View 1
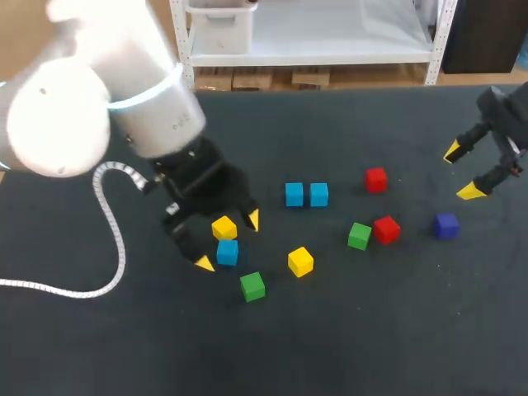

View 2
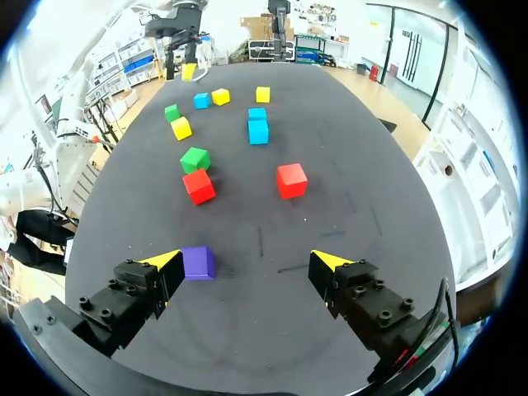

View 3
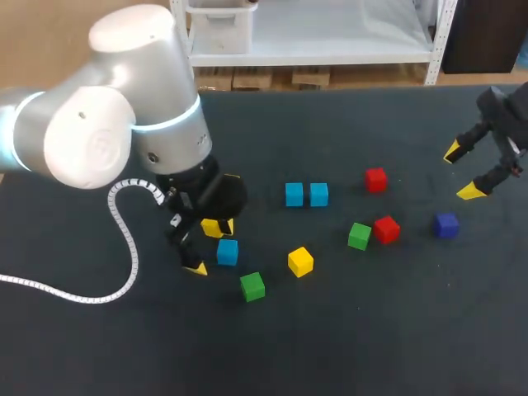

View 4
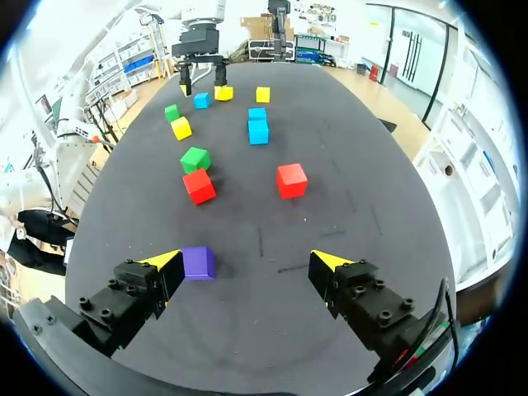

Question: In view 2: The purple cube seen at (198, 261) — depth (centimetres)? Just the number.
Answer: 14.9

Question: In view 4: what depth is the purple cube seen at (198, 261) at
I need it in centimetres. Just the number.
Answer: 14.9

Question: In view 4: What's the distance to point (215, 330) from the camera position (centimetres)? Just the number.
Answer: 13.3

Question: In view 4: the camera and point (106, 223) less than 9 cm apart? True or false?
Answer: false

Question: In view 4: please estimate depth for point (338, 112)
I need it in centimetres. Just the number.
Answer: 34.8

